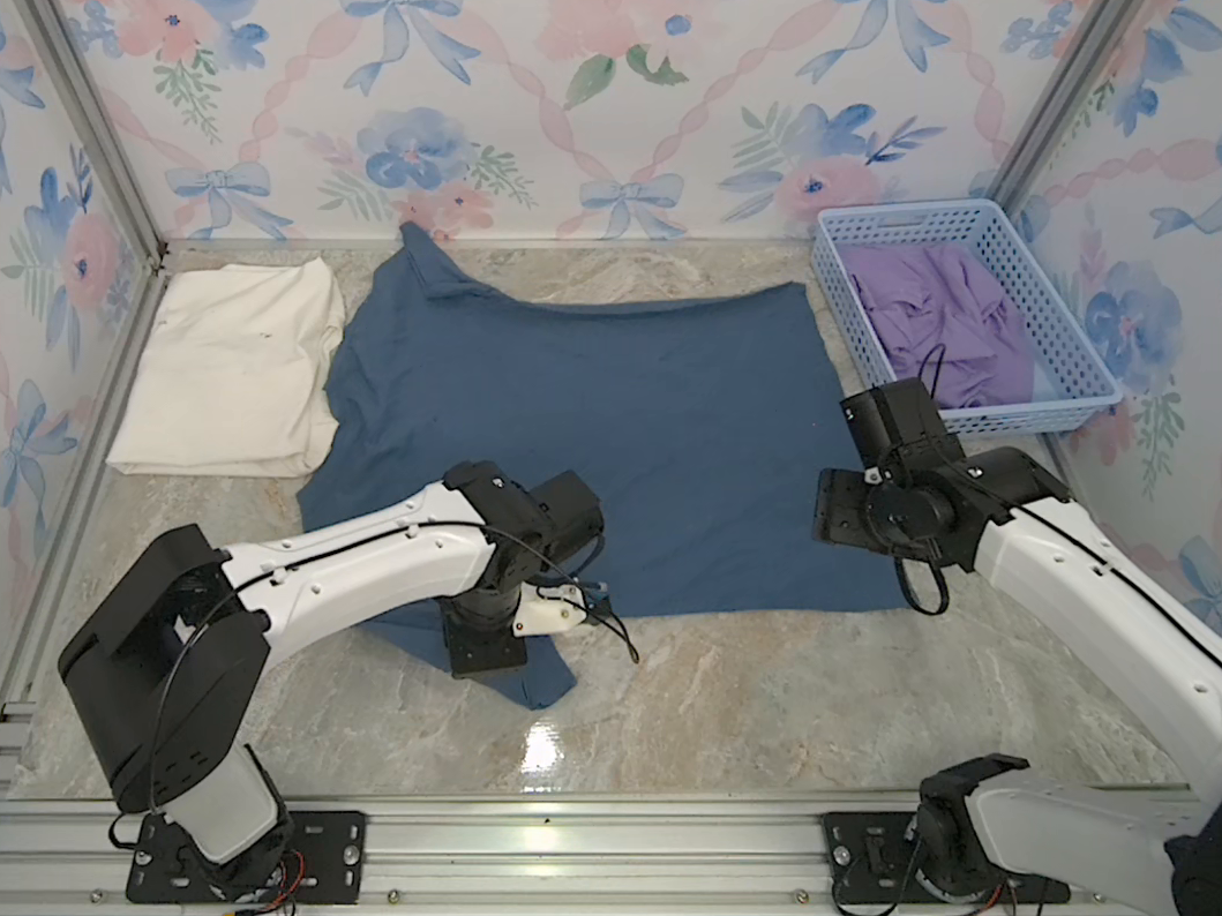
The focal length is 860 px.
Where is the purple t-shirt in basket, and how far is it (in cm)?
(929, 307), 113.1 cm
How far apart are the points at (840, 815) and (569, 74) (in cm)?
83.4
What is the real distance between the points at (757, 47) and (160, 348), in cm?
82.1
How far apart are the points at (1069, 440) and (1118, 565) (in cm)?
65.1
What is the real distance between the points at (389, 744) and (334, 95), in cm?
74.4
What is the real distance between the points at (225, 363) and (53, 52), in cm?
40.9
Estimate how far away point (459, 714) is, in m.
0.836
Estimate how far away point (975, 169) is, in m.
1.172
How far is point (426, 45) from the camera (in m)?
1.030
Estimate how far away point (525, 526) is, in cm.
60.1
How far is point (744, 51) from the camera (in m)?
1.035
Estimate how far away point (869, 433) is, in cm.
67.8
